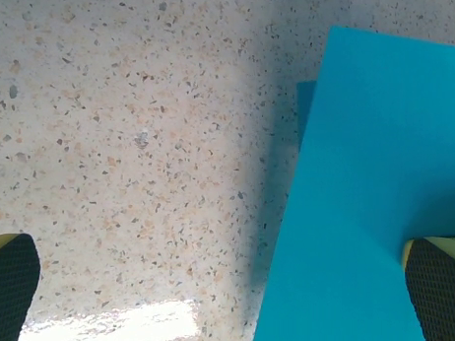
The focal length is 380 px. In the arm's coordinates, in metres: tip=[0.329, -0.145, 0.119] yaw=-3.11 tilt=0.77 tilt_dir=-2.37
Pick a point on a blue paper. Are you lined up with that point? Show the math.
Blue paper: pixel (396, 149)
Where the gripper would land if lowered vertically: (89, 188)
Error right in the picture ≈ 0.116 m
Error up in the picture ≈ 0.019 m
Picture right, in the arm's axes = (cos(yaw), sin(yaw)) = (cos(-3.11), sin(-3.11)) = (-1.000, -0.032)
Picture up, in the arm's axes = (-sin(yaw), cos(yaw)) = (0.032, -1.000)
Move = error right · picture right + error up · picture up = 0.116 · (-1.000, -0.032) + 0.019 · (0.032, -1.000) = (-0.115, -0.023) m
Goal = tip + move = (0.329, -0.145) + (-0.115, -0.023) = (0.214, -0.168) m
Distance to move = √((-0.115)² + (-0.023)²) = 0.117 m
Lined up (within 0.02 m)? 0.117 ≥ 0.02, so no
